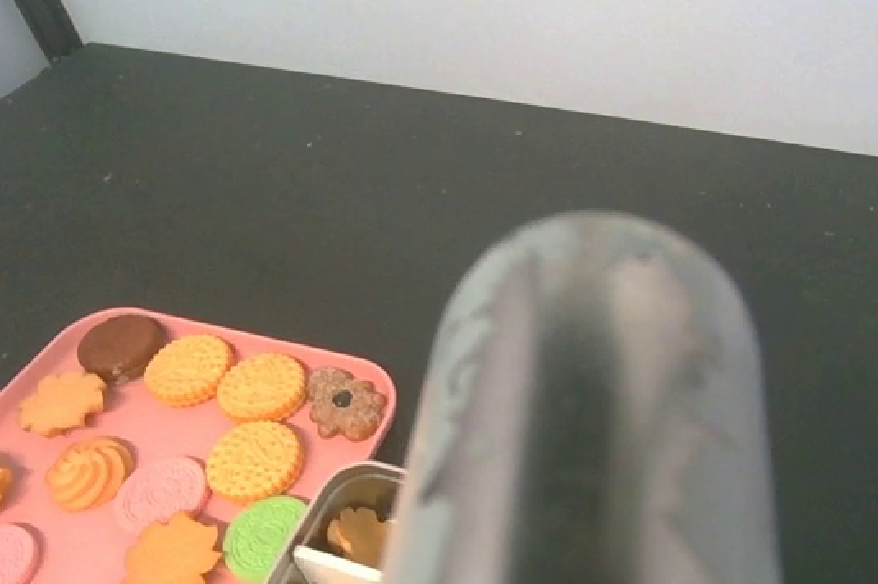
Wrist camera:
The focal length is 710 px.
If this photo were rotated 180 degrees, which side would the orange cookie near x=182, y=374 be on, right or left?
[A] left [B] right
Answer:
[B] right
From the point of view of a person staring straight into this camera, is the orange cookie near x=182, y=374 toward their left or right?
[A] left [B] right
Answer:
[B] right
